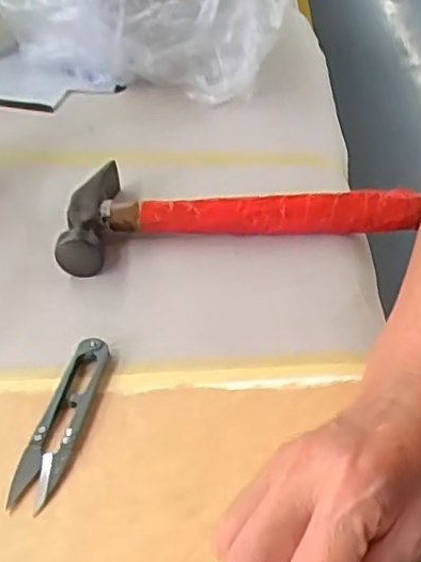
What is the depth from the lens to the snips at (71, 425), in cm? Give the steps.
Edges: (100, 339), (13, 511)
Physical size across the view: about 9.8 cm
Size in pixels = sqrt((100 - 13)^2 + (511 - 339)^2) = 193 px
Focal length: about 670 px
Distance = focal length * physical size / size in pixels = 670 * 9.8 / 193 = 34.0 cm
